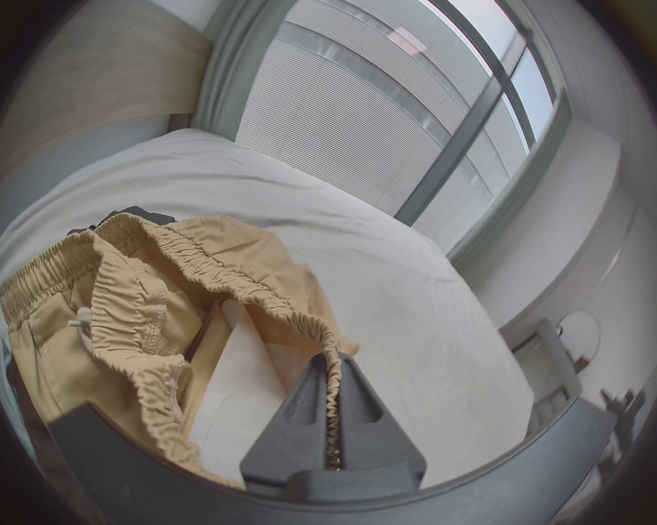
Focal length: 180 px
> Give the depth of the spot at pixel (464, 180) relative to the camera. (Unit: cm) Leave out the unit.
117.5
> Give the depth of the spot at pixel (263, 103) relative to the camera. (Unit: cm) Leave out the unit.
74.5
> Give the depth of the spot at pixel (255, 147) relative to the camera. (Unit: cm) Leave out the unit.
89.3
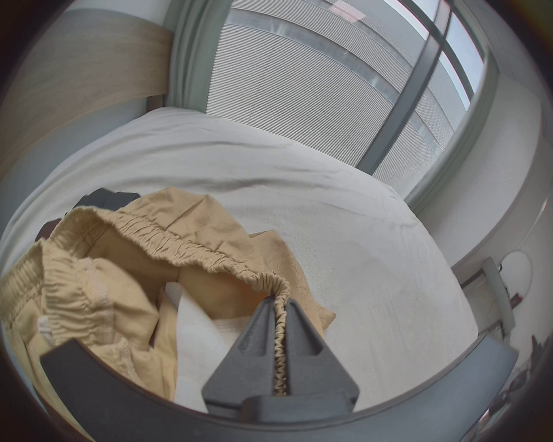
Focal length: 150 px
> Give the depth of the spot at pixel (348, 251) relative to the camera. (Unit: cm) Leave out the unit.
31.3
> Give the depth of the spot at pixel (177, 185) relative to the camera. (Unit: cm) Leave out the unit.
25.3
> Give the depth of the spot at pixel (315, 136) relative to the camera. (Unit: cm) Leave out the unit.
102.4
